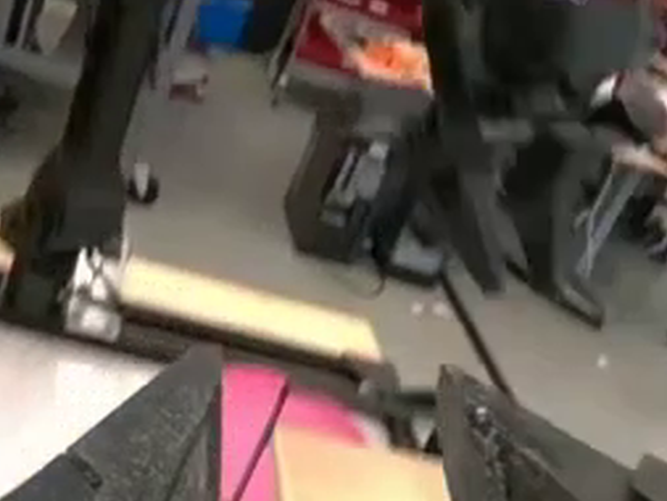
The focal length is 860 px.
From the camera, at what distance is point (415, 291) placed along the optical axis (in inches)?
126.54

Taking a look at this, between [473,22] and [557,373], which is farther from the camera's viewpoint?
[557,373]

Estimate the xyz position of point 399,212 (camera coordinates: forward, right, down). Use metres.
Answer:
(3.171, 0.231, -0.141)

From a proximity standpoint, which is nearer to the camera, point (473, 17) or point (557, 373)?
point (473, 17)

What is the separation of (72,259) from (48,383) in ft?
0.370

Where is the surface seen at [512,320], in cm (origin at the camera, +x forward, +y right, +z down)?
(324.8, 64.9, 25.7)

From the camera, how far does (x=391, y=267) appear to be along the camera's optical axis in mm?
3243

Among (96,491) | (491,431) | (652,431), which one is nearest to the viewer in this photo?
(96,491)

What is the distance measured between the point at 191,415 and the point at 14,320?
0.705 m

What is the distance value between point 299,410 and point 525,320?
2618mm

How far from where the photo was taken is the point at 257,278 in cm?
283.5

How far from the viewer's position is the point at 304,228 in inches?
125.36

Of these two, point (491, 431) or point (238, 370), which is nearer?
point (491, 431)

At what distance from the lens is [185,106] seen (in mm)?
3962

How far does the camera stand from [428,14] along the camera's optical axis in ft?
1.386

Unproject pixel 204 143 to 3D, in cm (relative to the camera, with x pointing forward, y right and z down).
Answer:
(366.6, -56.8, -46.4)

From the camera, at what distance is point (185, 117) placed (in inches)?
150.74

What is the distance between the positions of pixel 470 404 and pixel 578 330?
344.4 cm

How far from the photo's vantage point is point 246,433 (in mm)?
724

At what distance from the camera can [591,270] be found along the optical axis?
12.913ft

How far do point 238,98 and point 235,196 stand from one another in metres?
1.156

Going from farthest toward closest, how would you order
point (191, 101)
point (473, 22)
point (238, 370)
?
point (191, 101)
point (238, 370)
point (473, 22)

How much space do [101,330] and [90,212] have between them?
0.113 meters
